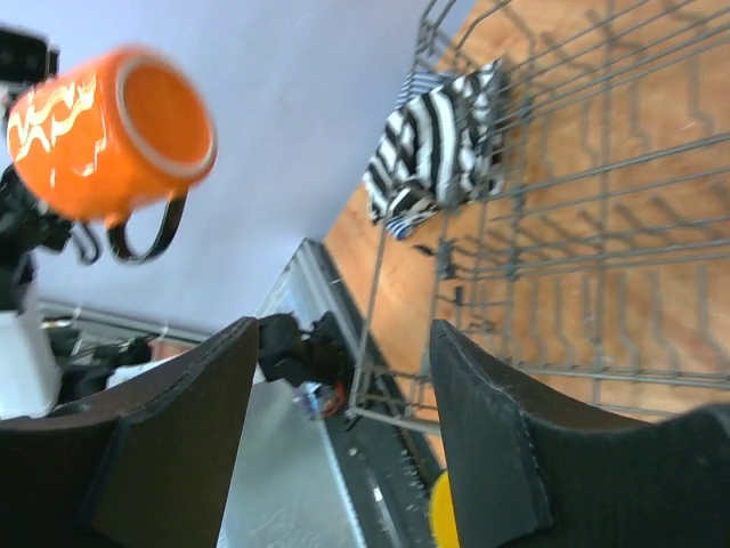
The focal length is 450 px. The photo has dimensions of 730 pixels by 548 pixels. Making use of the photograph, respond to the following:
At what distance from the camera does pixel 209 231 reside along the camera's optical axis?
81.6 centimetres

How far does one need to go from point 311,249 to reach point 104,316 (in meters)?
0.414

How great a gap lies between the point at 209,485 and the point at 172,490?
21 millimetres

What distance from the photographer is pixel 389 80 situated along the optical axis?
2.511 feet

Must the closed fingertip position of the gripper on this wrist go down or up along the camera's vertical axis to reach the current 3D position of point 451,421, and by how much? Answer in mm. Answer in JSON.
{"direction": "down", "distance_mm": 19}

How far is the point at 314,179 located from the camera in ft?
2.713

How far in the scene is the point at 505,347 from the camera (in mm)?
454

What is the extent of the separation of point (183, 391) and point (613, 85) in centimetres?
50.8

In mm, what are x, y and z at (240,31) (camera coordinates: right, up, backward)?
(-179, 352, -647)

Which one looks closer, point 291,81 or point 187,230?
point 291,81

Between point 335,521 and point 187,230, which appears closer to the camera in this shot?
point 335,521

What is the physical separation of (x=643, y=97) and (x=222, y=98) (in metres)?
0.569

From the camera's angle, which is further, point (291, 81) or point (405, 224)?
point (291, 81)

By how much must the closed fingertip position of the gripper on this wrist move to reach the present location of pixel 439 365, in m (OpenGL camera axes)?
(0.029, -0.008, 0.019)

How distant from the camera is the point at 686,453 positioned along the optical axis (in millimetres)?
37

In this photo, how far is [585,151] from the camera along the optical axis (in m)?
0.458

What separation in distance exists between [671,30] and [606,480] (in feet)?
1.732

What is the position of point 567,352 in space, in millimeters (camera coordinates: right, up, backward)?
(190, -75, -408)

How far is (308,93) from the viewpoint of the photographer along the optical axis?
73.1 cm

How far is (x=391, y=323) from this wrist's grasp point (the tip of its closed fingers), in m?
0.484

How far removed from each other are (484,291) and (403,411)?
0.189 metres

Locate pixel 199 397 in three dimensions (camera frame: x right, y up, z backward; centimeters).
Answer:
(-3.5, -2.7, -9.5)

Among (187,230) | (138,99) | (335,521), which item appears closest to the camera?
(138,99)

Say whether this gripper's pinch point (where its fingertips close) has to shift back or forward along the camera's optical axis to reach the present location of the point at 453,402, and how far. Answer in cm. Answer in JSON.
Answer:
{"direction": "back", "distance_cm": 3.9}

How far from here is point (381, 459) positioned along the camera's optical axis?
563 millimetres

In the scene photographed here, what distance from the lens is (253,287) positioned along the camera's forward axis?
3.026 ft

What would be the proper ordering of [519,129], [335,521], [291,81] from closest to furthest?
[519,129] → [335,521] → [291,81]
